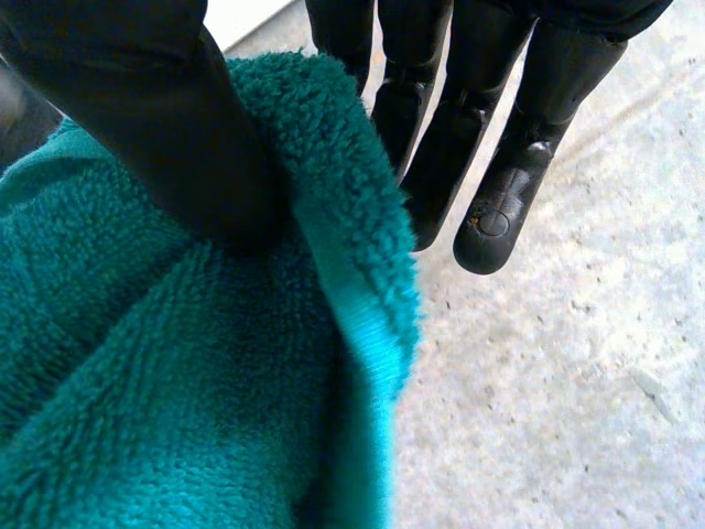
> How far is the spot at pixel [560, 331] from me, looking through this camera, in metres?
0.585
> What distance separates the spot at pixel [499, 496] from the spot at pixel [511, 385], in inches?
5.6
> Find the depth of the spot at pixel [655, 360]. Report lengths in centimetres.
54.9
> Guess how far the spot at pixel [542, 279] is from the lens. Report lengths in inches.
23.9
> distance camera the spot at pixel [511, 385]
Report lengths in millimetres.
584
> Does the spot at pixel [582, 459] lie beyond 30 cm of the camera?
yes
